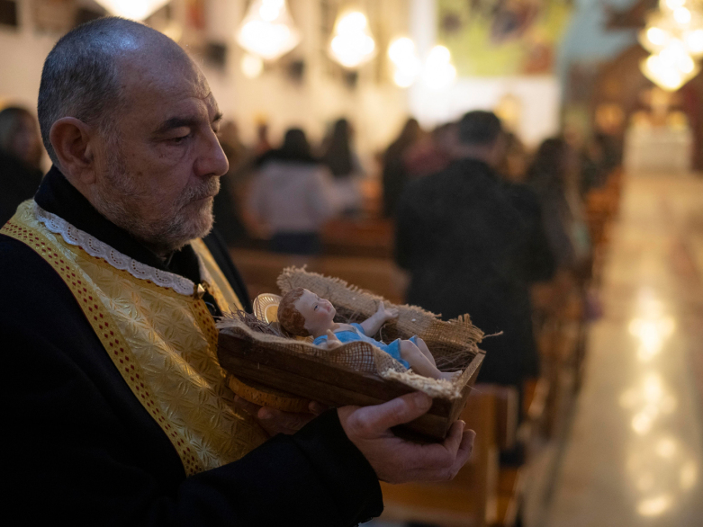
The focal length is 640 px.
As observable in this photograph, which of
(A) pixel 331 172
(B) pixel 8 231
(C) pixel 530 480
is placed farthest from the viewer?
(A) pixel 331 172

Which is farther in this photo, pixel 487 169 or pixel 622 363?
pixel 622 363

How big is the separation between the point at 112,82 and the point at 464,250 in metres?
1.73

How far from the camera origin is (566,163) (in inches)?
178

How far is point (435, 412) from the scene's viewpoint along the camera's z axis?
99 centimetres

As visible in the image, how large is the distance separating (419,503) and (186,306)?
64.4 inches

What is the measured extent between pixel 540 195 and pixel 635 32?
2175 centimetres

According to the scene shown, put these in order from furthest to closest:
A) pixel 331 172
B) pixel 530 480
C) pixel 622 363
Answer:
pixel 331 172, pixel 622 363, pixel 530 480

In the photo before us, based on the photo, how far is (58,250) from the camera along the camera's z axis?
3.72 ft

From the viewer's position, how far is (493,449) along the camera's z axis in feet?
8.11

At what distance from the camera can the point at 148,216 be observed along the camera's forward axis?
118 centimetres

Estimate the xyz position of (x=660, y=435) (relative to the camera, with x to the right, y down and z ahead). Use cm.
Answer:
(207, 115, 426)

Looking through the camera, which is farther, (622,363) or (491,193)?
(622,363)

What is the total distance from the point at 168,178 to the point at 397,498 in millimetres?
1818

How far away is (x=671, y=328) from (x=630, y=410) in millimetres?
2242

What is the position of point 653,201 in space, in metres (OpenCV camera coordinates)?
(7.55, -1.54, 15.92)

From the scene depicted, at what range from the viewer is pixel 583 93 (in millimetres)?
21754

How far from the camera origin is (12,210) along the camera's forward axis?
3374 millimetres

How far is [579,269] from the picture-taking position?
4.74 metres

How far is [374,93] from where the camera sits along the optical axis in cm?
1813

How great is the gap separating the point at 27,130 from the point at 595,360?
189 inches

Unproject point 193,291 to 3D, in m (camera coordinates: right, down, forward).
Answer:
(-0.32, 0.06, 1.29)

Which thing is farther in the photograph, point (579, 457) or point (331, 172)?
point (331, 172)
